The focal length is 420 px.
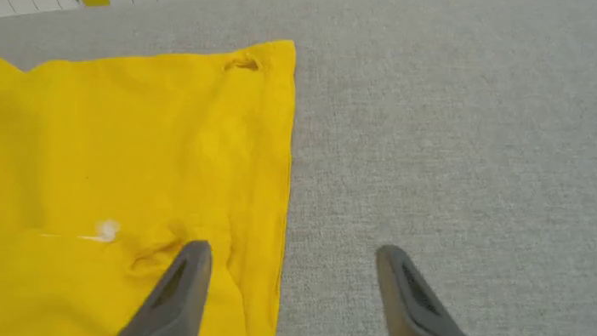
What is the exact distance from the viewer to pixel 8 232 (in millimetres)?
171

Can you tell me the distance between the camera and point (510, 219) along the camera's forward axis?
0.177 meters

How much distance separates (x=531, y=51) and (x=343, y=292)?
20.5 centimetres

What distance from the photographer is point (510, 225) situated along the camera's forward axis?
0.174m

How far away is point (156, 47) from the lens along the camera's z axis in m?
0.285

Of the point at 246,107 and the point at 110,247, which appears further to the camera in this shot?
the point at 246,107

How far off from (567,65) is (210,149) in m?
0.212

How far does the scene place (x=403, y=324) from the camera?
0.269 feet

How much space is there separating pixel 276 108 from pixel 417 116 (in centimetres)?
7.2

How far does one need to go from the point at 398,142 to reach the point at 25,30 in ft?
0.961

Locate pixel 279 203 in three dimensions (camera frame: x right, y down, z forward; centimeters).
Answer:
(-0.8, 1.6, 17.9)

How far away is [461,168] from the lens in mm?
196

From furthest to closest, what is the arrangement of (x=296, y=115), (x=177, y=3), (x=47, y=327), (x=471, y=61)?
(x=177, y=3)
(x=471, y=61)
(x=296, y=115)
(x=47, y=327)

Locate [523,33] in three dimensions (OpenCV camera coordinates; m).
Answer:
(0.144, -0.085, 0.285)

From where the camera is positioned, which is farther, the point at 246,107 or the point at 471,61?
the point at 471,61

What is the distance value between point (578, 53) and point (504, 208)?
148 millimetres

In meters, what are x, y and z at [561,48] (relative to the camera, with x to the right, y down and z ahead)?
(0.161, -0.073, 0.272)

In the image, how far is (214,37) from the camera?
0.294 m

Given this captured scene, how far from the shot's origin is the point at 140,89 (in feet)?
0.791

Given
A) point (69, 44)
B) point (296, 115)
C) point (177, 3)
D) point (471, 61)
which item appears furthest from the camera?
point (177, 3)

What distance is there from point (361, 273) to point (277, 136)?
0.263 ft

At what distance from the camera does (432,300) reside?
3.33 inches

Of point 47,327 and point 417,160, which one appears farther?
point 417,160
